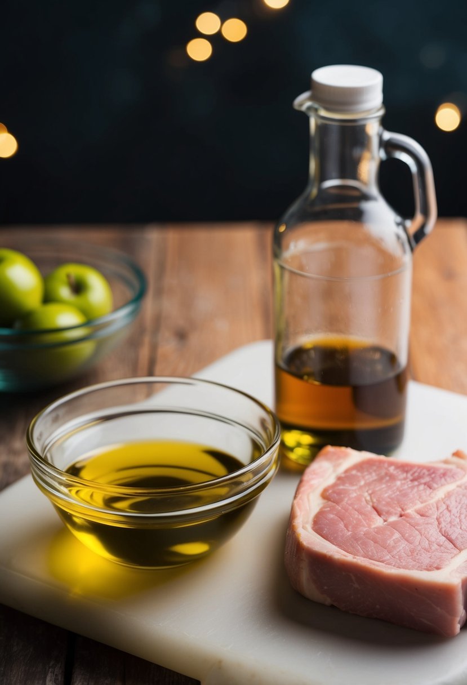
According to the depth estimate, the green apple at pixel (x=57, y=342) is 0.785 metres from the camera.
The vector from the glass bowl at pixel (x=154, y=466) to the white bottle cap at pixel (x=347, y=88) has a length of 0.222 metres.
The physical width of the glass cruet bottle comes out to 0.077 metres.
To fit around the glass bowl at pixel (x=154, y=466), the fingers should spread 0.129 metres.
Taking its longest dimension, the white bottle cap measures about 0.037 metres.
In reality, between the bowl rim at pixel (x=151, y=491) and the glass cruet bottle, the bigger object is the glass cruet bottle.
